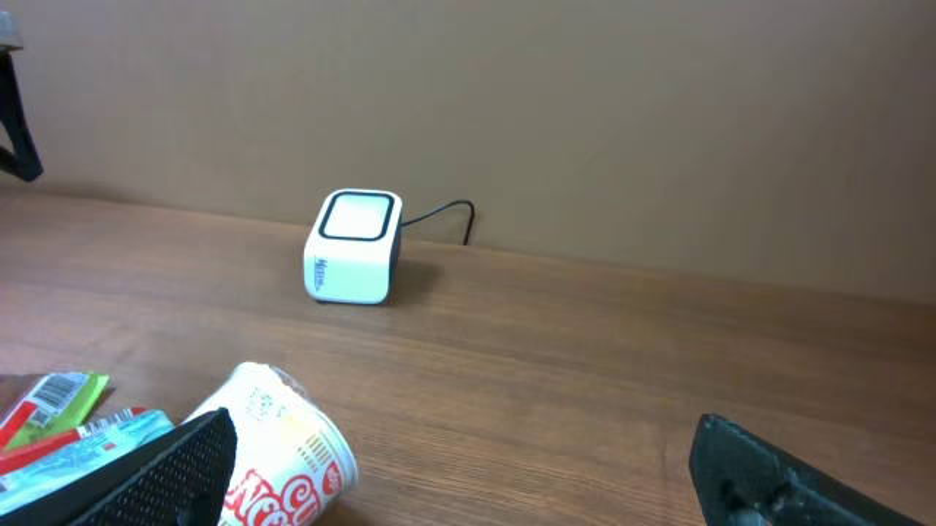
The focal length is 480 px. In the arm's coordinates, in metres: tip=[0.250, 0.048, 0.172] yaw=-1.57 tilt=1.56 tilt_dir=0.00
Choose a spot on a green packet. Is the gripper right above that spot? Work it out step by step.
Green packet: at (47, 401)
Going straight down, the gripper lands: below the picture
Error right in the picture ≈ -0.277 m
Error up in the picture ≈ 0.177 m
Picture right, in the arm's axes = (cos(yaw), sin(yaw)) = (cos(-1.57), sin(-1.57)) = (0.001, -1.000)
Picture up, in the arm's axes = (-sin(yaw), cos(yaw)) = (1.000, 0.001)
Move = error right * picture right + error up * picture up = -0.277 * (0.001, -1.000) + 0.177 * (1.000, 0.001) = (0.177, 0.277) m
Target = tip + move = (0.250, 0.048) + (0.177, 0.277) = (0.427, 0.325) m
Length of the move = sqrt(0.177^2 + 0.277^2) = 0.329 m
Lined up (within 0.02 m)? 0.329 >= 0.02, so no
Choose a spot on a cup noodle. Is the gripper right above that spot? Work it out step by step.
Cup noodle: at (294, 465)
Going straight down, the gripper lands: below the picture
Error right in the picture ≈ -0.075 m
Error up in the picture ≈ 0.090 m
Picture right, in the arm's axes = (cos(yaw), sin(yaw)) = (cos(-1.57), sin(-1.57)) = (0.001, -1.000)
Picture up, in the arm's axes = (-sin(yaw), cos(yaw)) = (1.000, 0.001)
Move = error right * picture right + error up * picture up = -0.075 * (0.001, -1.000) + 0.090 * (1.000, 0.001) = (0.090, 0.075) m
Target = tip + move = (0.250, 0.048) + (0.090, 0.075) = (0.340, 0.123) m
Length of the move = sqrt(0.090^2 + 0.075^2) = 0.117 m
Lined up (within 0.02 m)? 0.117 >= 0.02, so no
